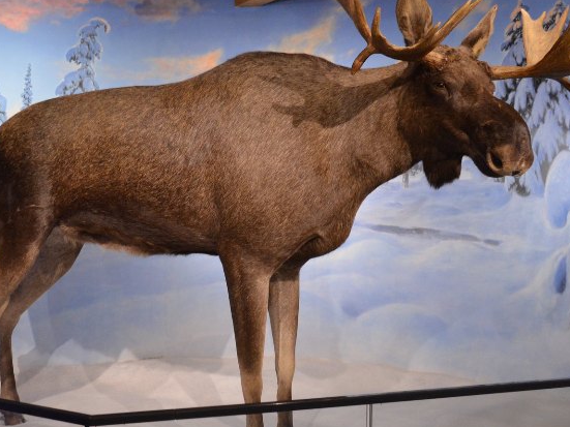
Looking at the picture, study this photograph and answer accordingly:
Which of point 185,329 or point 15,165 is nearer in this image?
point 15,165

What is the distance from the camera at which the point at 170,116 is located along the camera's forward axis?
3.53m

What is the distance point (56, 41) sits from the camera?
18.2ft

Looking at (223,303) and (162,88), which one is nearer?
(162,88)

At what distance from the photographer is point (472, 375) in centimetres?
545

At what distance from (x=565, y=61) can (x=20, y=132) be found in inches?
106

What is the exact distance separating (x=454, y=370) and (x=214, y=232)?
289 cm

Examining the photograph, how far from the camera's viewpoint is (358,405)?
2141 mm

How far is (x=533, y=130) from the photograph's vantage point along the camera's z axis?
5250 mm

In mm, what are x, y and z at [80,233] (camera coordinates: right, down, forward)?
(-1125, 107, 3852)

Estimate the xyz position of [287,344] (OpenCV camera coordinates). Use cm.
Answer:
(1, 68, 367)

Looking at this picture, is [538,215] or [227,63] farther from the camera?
[538,215]

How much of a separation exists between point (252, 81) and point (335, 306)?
293 cm

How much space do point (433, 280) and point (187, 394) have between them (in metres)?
2.10

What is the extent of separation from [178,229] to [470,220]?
108 inches

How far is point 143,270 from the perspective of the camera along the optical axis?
19.6 feet

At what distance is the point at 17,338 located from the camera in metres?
5.55

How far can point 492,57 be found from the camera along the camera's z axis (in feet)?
17.7

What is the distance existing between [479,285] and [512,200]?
0.68 meters

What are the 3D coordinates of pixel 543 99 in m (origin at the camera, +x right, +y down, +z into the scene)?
(1.81, -0.79, 5.22)

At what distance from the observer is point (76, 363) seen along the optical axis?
18.8 feet
